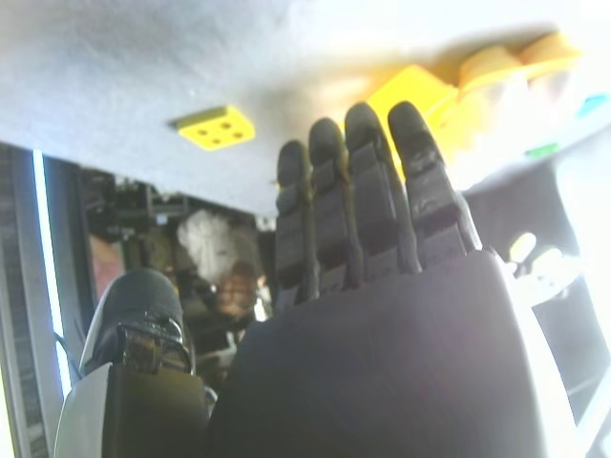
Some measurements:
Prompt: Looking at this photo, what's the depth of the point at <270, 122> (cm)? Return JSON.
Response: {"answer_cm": 23.5}

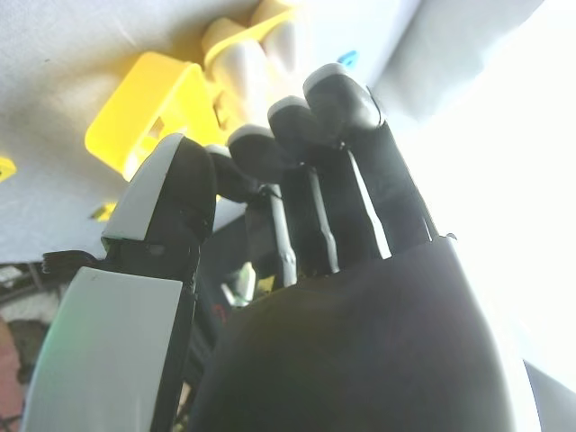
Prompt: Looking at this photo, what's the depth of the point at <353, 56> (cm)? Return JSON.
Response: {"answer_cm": 36.1}

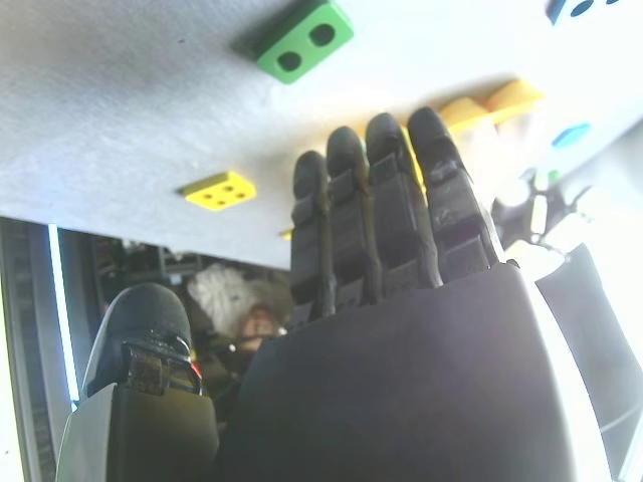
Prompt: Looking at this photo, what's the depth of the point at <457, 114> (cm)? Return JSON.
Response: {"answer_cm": 22.7}

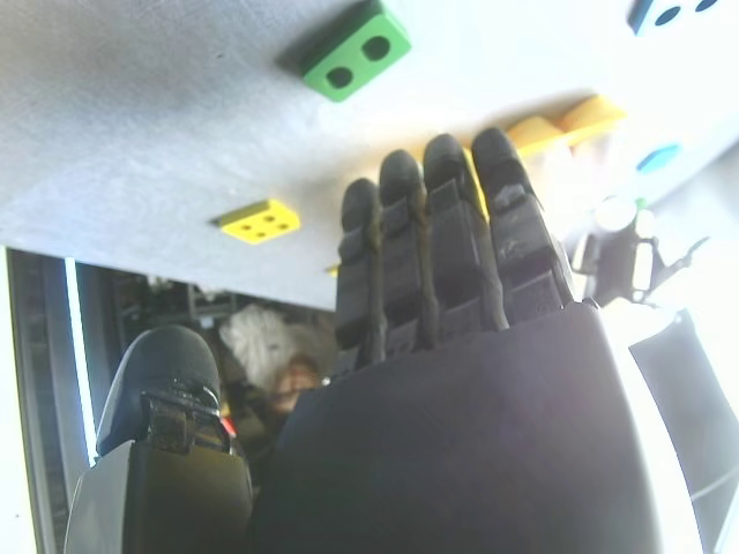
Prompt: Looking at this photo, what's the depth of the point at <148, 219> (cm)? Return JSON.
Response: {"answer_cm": 22.4}

